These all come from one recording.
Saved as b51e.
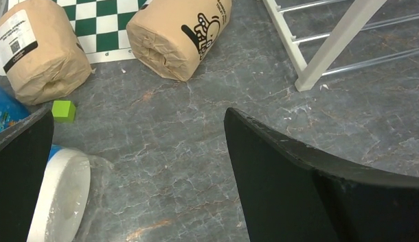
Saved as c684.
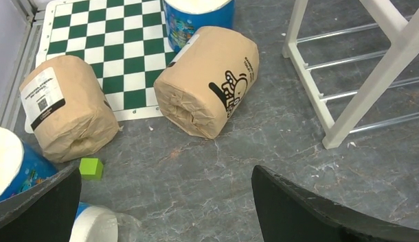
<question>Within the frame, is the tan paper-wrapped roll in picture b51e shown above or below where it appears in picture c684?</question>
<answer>above</answer>
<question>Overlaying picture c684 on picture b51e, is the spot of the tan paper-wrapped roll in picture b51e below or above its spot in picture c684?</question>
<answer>above</answer>
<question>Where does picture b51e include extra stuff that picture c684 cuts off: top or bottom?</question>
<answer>bottom</answer>
